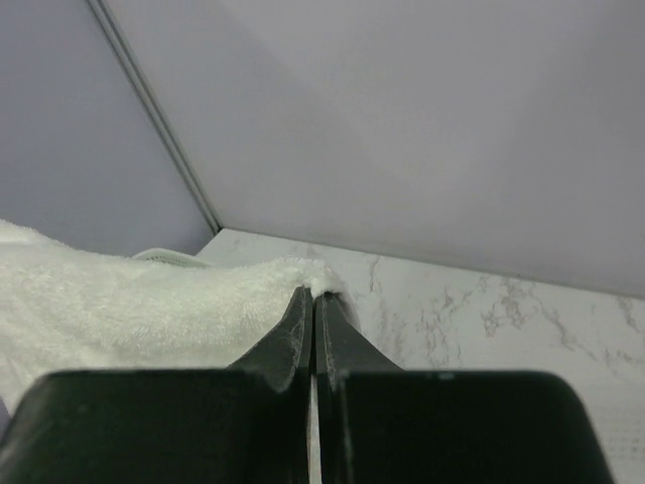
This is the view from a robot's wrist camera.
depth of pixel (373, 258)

From the viewpoint of this photo, pixel (373, 258) is 0.841 metres away.

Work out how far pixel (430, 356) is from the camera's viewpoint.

The distance from the camera to pixel (430, 356) is 0.625 metres.

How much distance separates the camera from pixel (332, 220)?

From the lens, pixel (332, 220) is about 0.879 metres away.

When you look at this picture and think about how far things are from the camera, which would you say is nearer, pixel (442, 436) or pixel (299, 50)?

Pixel (442, 436) and pixel (299, 50) differ in depth, and the closer of them is pixel (442, 436).

